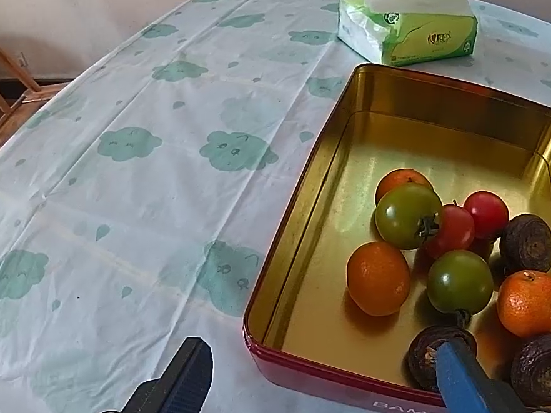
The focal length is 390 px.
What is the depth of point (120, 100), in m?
0.345
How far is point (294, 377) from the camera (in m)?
0.164
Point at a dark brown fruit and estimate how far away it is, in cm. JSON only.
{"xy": [546, 363], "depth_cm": 16.4}
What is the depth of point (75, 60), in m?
1.254
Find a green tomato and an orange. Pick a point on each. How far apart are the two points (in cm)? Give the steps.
Green tomato: pixel (407, 214), depth: about 19.2 cm
Orange: pixel (376, 267), depth: about 19.4 cm
Gap across the image: about 3.1 cm
Depth gap = 19.4 - 19.2 = 0.2 cm
Straight-line distance = sqrt(gap across the image^2 + depth gap^2) = sqrt(3.1^2 + 0.2^2) = 3.1 cm
